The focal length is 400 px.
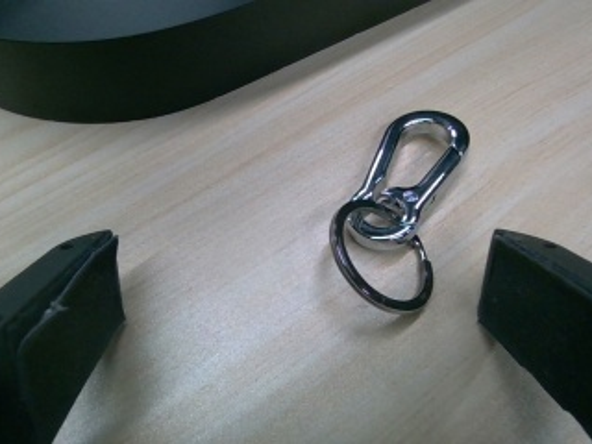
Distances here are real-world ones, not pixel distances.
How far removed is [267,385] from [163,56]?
8.8 cm

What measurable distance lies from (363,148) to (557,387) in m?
0.076

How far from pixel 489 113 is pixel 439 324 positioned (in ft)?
0.243

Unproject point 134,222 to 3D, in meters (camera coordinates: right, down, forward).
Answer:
(-0.044, 0.000, 0.106)

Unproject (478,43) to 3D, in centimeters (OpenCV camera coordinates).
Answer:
(6.6, -6.5, 15.1)

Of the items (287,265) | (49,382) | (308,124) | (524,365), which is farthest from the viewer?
(308,124)

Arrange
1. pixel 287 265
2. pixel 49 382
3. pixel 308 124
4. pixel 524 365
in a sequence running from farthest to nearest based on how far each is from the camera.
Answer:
pixel 308 124
pixel 287 265
pixel 524 365
pixel 49 382

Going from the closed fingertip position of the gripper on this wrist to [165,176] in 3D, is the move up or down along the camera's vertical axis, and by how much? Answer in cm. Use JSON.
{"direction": "up", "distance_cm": 2.1}

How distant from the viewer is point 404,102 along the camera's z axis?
5.30 inches

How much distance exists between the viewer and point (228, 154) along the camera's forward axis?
11.9 cm

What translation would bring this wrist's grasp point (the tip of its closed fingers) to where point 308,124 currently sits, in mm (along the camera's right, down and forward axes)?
(4, -38, 13)

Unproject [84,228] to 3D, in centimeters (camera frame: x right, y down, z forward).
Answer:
(-5.7, 0.2, 10.4)

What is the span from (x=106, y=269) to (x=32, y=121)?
75 millimetres

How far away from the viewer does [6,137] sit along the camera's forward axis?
0.115 metres

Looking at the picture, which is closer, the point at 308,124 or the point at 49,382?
the point at 49,382

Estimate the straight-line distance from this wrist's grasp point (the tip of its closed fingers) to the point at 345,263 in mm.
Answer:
22

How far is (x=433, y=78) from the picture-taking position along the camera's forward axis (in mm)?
141

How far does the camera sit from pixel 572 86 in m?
0.144

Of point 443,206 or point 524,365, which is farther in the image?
point 443,206

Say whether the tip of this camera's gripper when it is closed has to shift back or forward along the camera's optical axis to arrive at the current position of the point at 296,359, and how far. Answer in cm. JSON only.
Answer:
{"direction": "back", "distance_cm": 1.9}

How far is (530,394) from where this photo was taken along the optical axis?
96mm

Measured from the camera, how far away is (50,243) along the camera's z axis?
10.1 cm

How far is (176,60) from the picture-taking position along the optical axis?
109 mm

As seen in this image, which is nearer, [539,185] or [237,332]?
[237,332]

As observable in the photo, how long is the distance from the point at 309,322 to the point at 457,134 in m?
0.071

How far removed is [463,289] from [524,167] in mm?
47

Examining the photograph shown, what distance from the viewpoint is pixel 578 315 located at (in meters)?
0.068
